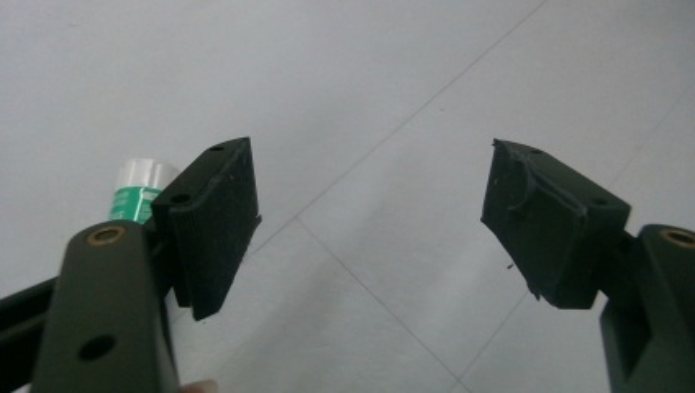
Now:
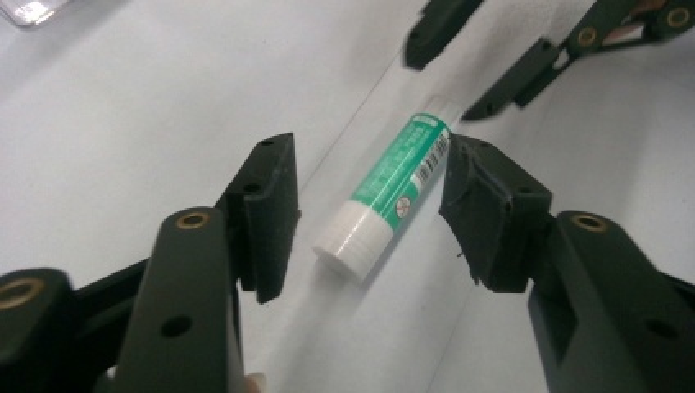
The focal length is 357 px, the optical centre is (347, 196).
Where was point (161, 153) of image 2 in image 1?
[343, 32]
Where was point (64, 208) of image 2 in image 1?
[266, 58]
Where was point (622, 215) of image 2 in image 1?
out of view
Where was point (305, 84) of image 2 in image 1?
[469, 0]
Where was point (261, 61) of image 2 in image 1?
out of view
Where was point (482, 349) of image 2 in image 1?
hidden
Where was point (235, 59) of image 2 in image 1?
out of view
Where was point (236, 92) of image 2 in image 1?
out of view
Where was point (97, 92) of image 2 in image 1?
out of view
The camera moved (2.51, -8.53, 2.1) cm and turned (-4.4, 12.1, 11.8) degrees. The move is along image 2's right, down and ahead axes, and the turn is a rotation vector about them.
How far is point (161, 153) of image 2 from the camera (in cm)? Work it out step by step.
Same point in image 1: (343, 32)
Lens distortion: small
Without the rotation = (343, 32) rotated by (4.4, -12.1, -11.8) degrees = (225, 4)
Shift in y = 4 - 153 = -149 px
Pixels from centre = 4 - 196 = -192 px
Depth = (focal length * move down - pixels from centre * move ahead) / shift = (357 * (-8.53) - (-192) * 2.1) / (-149) = (-3045.21 - (-403.2)) / (-149) = -2642.01 / (-149) = 17.7 cm
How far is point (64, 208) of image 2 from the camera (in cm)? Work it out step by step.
Same point in image 1: (266, 58)
Lens distortion: small
Without the rotation = (266, 58) rotated by (4.4, -12.1, -11.8) degrees = (144, 43)
Shift in y = 43 - 208 = -165 px
Pixels from centre = 43 - 196 = -153 px
Depth = (focal length * move down - pixels from centre * move ahead) / shift = (357 * (-8.53) - (-153) * 2.1) / (-165) = (-3045.21 - (-321.3)) / (-165) = -2723.91 / (-165) = 16.5 cm
